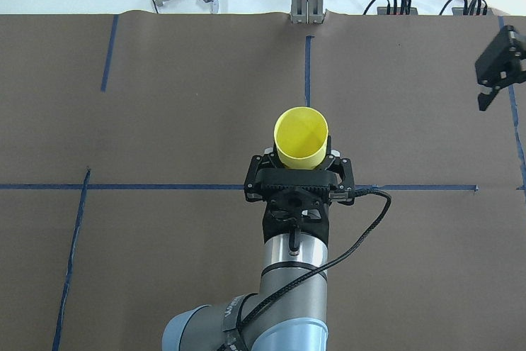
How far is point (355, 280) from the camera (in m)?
0.84
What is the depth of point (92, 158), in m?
0.91
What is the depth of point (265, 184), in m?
0.52
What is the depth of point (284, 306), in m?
0.50
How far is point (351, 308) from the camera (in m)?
0.82
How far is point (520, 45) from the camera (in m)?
0.50
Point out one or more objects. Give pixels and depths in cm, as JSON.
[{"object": "aluminium frame post", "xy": [306, 7], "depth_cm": 99.2}]
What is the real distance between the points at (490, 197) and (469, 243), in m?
0.10
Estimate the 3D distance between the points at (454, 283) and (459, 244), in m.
0.07
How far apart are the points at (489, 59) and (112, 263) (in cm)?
66.1
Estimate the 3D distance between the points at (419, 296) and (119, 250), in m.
0.52
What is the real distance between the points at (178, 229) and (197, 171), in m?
0.12
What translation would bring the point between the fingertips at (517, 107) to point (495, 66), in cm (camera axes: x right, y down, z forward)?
-5.4, -2.0, -8.0
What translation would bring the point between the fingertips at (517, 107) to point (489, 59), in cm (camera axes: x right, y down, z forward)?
-5.9, -2.9, -7.7
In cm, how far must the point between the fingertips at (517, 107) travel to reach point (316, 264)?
30.7
